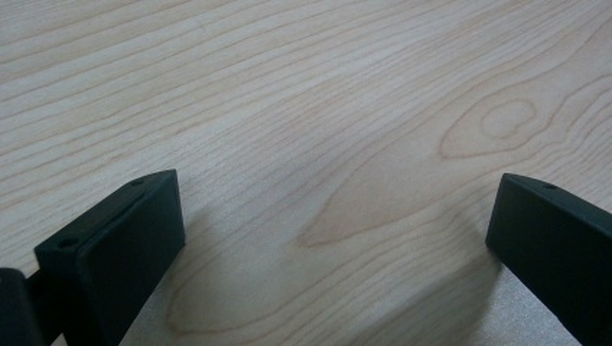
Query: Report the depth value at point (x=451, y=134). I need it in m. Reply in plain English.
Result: 0.112m or so.
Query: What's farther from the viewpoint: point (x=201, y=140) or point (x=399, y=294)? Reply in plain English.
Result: It would be point (x=201, y=140).
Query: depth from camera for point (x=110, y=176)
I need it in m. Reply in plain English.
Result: I'd estimate 0.105m.
